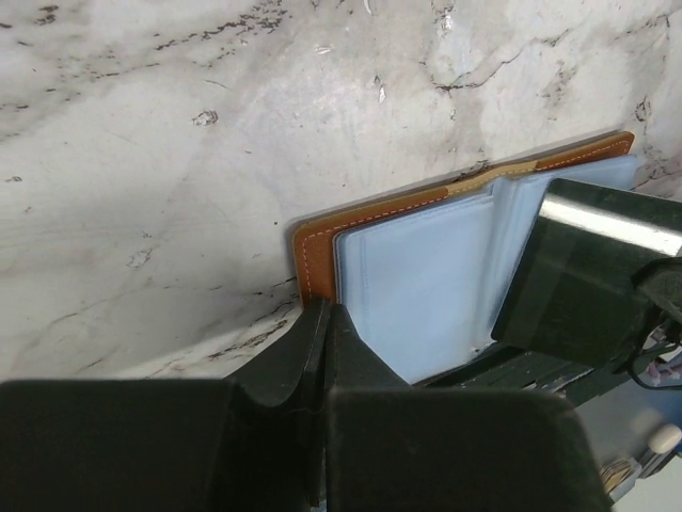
Prompt: Point x=612, y=468 vs point x=427, y=238, which is nearer the lens?
Response: Point x=427, y=238.

Prompt: Give me the direct distance from point x=536, y=207 to point x=48, y=91. In centimeters, please.
Response: roughly 16.4 cm

Prompt: Depth reading at point x=536, y=207 in centimeters?
Response: I'd say 17.0 cm.

Prompt: Estimate depth: point x=48, y=91. In centimeters, please.
Response: 8.9 cm from the camera.

Prompt: Which one's nearer, point x=431, y=271 or point x=112, y=136?
Response: It looks like point x=112, y=136 is nearer.

Prompt: Work out how far point x=532, y=140 is from the camera's viewpoint. In centimeters, please.
Response: I'd say 16.2 cm.

Prompt: How distant is point x=431, y=271 from point x=112, y=136 in centimeters?
Response: roughly 11.5 cm

